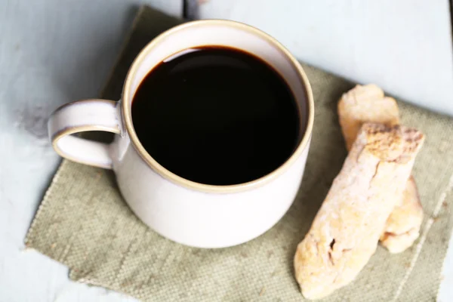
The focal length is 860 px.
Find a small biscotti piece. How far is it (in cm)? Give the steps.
Pixel: (356, 209)
Edge pixels: (306, 297), (400, 126)
Size in the image = √((400 - 306)² + (297 - 126)²) = 195 px
Actual size ≈ 9.7 cm
Distance = focal length · actual size / size in the image = 860 · 9.7 / 195 = 42.8 cm
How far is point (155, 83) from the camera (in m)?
0.40
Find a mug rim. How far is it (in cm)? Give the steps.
Pixel: (195, 183)
Edge pixels: (121, 100), (311, 127)
Size in the image = √((311 - 121)² + (127 - 100)²) = 192 px
Actual size ≈ 8.2 cm
Distance = focal length · actual size / size in the image = 860 · 8.2 / 192 = 36.7 cm
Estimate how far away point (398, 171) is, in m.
0.43
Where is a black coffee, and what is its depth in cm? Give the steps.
Pixel: (217, 116)
Edge pixels: (132, 103), (301, 130)
Size in the image = √((301 - 132)² + (130 - 103)²) = 171 px
Actual size ≈ 8.0 cm
Distance = focal length · actual size / size in the image = 860 · 8.0 / 171 = 40.2 cm
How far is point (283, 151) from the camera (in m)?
0.39
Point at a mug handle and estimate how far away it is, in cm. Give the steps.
Pixel: (82, 124)
Edge pixels: (54, 149), (118, 109)
Size in the image = √((118 - 54)² + (149 - 109)²) = 75 px
Actual size ≈ 3.3 cm
Distance = focal length · actual size / size in the image = 860 · 3.3 / 75 = 37.8 cm
